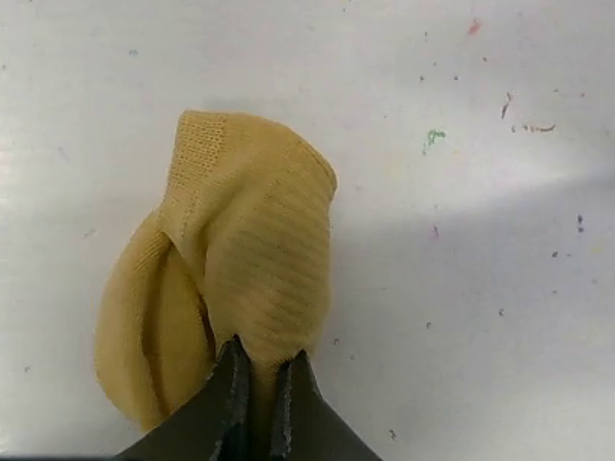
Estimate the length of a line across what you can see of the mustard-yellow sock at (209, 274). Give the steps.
Real size ≈ 5.1 cm
Edge pixels: (131, 240), (321, 324)
Apparent size = √((321 − 131)² + (324 − 240)²) = 208 px
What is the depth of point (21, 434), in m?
0.146
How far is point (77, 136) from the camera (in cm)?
14.6
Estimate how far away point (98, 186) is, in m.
0.149
